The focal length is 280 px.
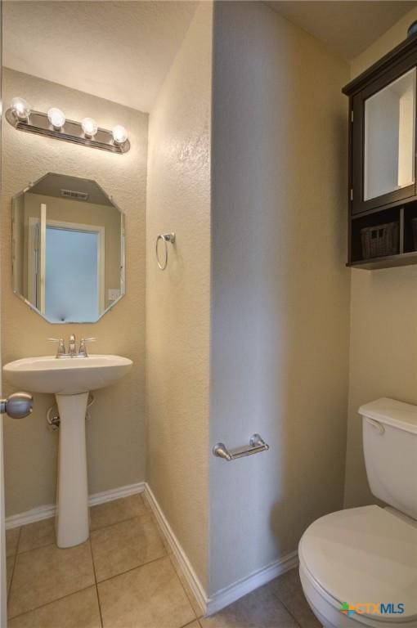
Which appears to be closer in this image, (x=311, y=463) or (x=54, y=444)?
(x=311, y=463)

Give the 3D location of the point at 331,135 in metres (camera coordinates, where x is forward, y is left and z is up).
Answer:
(1.36, -0.59, 0.86)

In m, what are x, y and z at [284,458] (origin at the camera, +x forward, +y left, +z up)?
(1.26, -0.34, -0.64)

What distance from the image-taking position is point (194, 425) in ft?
3.87

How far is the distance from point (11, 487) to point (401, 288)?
2.21 meters

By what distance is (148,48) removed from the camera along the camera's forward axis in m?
1.34

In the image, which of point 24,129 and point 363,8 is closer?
point 363,8

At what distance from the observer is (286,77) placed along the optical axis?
1.21m

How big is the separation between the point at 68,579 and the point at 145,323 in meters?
1.28

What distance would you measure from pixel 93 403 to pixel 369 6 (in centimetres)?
233

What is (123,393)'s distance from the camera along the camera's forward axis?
179 centimetres

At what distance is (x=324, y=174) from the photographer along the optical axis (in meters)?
1.34

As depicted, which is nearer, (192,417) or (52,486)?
(192,417)

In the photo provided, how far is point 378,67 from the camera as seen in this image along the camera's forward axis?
1.11 metres

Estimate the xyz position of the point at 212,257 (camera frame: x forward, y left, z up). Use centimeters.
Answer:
(105, -1, 21)

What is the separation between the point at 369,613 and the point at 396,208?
52.4 inches

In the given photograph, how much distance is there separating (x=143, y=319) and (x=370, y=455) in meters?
1.39

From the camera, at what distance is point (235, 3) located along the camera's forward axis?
1084 mm

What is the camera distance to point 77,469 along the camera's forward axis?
1475 millimetres

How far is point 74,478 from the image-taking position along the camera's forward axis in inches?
57.6

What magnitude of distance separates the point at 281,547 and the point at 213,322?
1094mm
